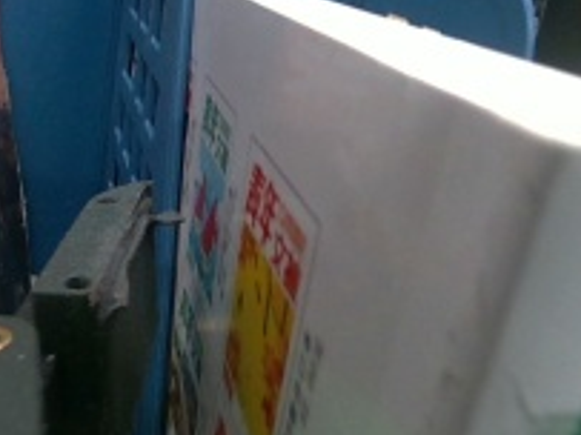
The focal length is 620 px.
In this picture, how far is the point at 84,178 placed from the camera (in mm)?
209

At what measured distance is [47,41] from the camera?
18.5 cm

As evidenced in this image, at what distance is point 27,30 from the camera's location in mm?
181

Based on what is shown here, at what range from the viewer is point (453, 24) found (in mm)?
173

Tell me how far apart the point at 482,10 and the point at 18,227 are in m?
0.156

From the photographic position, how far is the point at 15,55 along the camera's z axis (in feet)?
0.600

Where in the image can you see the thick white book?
[425, 281]

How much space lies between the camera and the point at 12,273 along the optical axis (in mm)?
194

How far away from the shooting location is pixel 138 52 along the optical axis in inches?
6.17

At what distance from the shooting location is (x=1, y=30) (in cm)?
17.8

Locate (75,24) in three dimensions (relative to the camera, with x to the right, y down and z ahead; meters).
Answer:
(-0.067, -0.060, 0.186)

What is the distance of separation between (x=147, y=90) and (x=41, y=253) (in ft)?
0.329

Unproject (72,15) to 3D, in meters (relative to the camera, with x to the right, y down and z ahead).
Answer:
(-0.067, -0.063, 0.184)

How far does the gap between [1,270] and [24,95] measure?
5.6 cm
